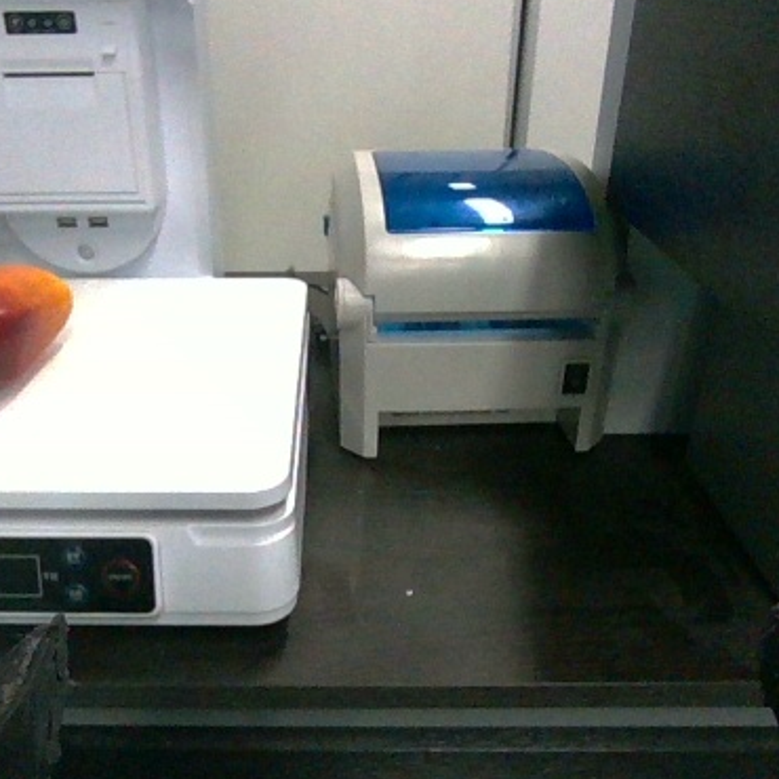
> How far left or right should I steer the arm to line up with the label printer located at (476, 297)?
right 0.075 m
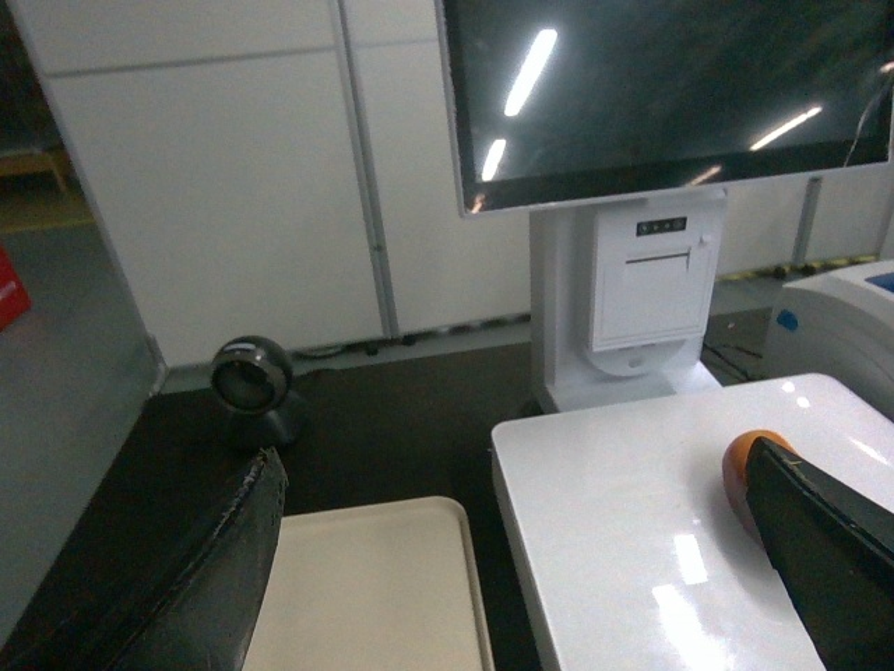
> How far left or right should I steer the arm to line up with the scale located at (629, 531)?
right 0.120 m
